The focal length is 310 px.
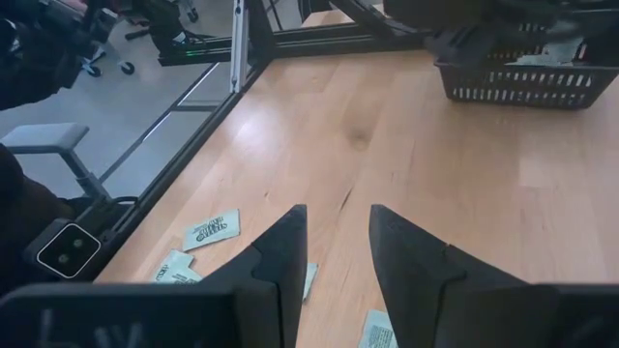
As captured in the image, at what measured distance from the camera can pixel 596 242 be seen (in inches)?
8.70

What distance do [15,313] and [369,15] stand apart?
0.54 meters

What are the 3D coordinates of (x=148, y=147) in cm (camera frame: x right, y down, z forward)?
(-113.7, -17.3, 223.0)

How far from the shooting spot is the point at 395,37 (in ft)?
1.57

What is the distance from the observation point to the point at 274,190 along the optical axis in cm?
34.3

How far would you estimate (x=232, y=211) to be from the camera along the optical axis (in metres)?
0.34

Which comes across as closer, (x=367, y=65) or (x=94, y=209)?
(x=94, y=209)

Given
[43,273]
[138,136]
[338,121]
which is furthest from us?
[138,136]

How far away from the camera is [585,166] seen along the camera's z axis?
10.37 inches

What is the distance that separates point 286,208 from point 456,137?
19.1 cm

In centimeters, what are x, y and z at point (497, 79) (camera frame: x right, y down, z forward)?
(19.3, -9.3, 31.5)

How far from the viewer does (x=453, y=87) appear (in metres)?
0.35

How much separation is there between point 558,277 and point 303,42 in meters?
0.50

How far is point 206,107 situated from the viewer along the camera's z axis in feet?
7.91

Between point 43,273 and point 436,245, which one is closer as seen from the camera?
point 436,245

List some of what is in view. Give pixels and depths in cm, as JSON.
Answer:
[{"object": "black slotted bin", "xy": [523, 82], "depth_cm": 30.6}]

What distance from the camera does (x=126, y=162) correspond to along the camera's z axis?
85.29 inches

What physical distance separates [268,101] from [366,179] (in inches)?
9.04
